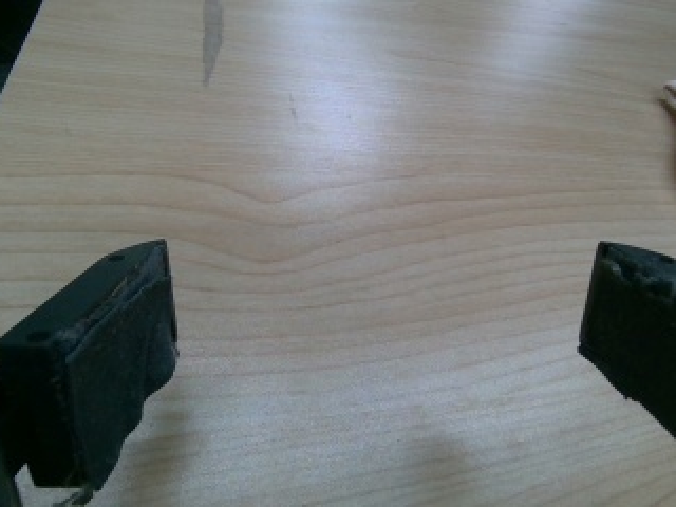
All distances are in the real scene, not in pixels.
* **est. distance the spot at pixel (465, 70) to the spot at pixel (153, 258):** 20.5 cm
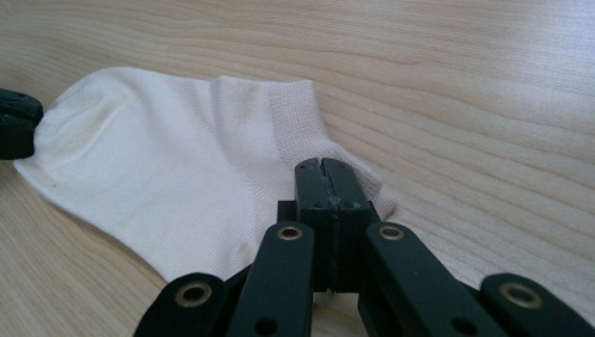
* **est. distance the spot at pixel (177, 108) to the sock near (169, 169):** 3.9 cm
